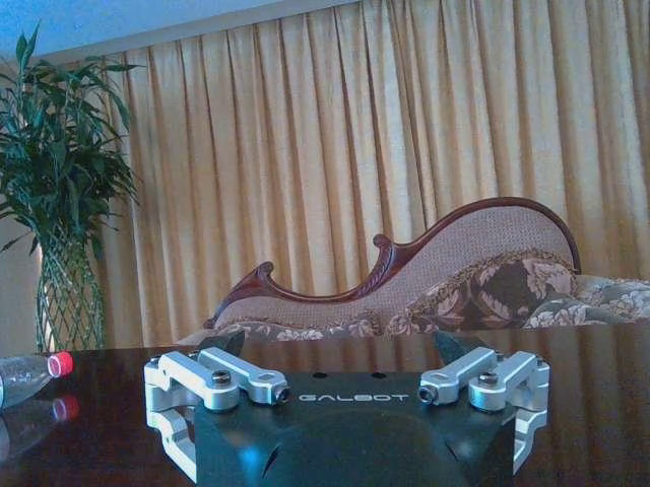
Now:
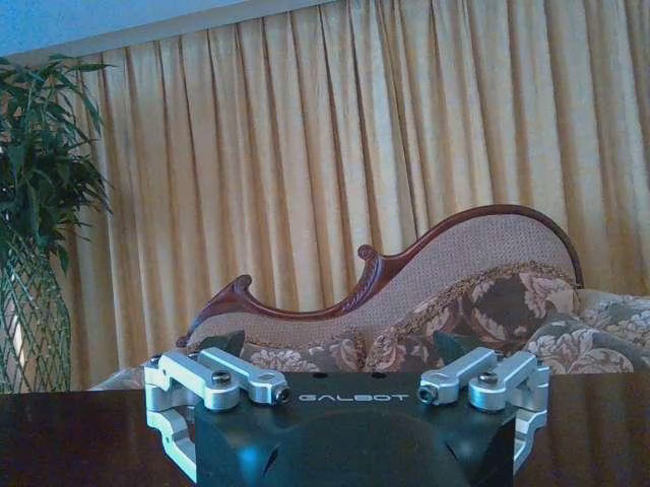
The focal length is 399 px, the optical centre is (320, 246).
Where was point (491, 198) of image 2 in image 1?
[496, 191]
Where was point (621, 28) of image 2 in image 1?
[620, 31]
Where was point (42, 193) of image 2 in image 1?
[80, 186]
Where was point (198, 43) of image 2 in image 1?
[218, 42]
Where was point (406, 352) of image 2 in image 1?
[420, 330]
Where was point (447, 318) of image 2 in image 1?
[457, 299]
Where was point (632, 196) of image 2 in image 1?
[628, 189]
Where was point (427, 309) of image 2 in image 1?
[438, 292]
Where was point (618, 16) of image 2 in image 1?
[618, 19]
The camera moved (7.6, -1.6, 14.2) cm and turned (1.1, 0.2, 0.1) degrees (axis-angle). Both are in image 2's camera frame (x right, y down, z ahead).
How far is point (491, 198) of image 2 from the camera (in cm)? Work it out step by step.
In image 1: (496, 191)
Lens distortion: small
Corrected for the turn = (496, 191) rotated by (-1.1, -0.2, -0.1) degrees = (494, 199)
Shift in x = 494 − 491 = 3 px, too small to triangulate
Depth by eye ≈ 207.7 cm
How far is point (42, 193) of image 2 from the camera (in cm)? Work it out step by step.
In image 1: (80, 186)
Lens distortion: small
Corrected for the turn = (80, 186) rotated by (-1.1, -0.2, -0.1) degrees = (79, 194)
Shift in x = 79 − 42 = 37 px
Pixels from centre = 79 − 320 = -241 px
Depth = (focal length × move right − pixels from centre × move ahead) ÷ shift = (399 × 7.6 − (-241) × 14.2) ÷ 37 = (3032.4 − (-3422.2)) ÷ 37 = 6454.6 ÷ 37 = 174.4 cm
